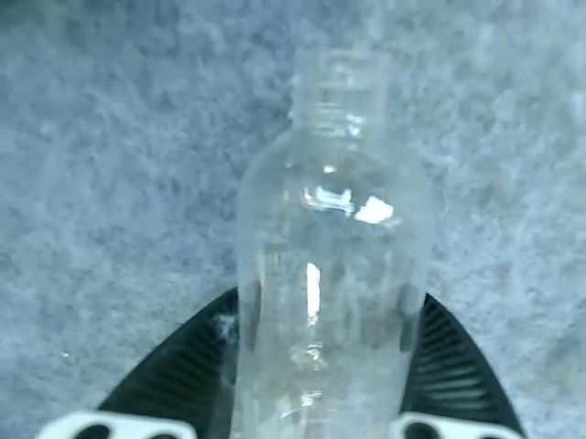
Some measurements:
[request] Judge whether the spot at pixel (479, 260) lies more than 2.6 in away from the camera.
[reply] Yes.
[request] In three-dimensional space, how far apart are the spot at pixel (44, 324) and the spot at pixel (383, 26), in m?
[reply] 0.127 m.
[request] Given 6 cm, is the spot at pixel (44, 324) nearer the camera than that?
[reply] No.
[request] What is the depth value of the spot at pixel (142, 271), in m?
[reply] 0.118 m.
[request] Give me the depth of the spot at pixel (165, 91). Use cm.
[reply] 9.9 cm.
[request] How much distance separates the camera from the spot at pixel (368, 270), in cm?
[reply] 10.7 cm.
